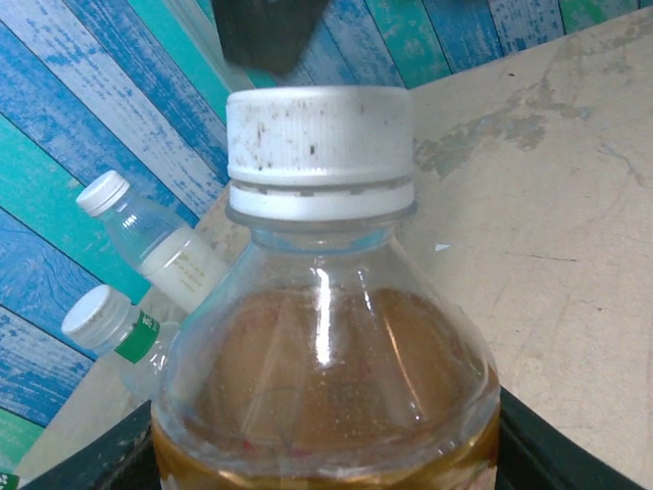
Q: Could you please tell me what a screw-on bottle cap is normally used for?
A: It is normally used to seal a bottle so that its contents don't spill.
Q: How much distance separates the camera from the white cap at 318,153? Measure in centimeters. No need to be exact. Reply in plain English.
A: It's roughly 5 centimeters from the lens.
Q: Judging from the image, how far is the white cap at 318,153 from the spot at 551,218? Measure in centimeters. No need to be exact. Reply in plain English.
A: I get 32 centimeters.
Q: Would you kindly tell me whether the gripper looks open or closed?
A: Open, around a bottle
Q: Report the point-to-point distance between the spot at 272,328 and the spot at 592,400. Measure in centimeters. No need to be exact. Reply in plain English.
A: roughly 23 centimeters
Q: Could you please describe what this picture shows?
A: A clear plastic bottle of brownish liquid with a white cap is seen close up, with other bottles lying on a worn beige surface beside blue, green and white wood-patterned panels.
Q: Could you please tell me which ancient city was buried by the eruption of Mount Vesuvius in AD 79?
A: The Roman city of Pompeii was buried by that eruption.
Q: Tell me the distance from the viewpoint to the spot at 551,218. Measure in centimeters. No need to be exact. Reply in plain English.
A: Close to 32 centimeters.
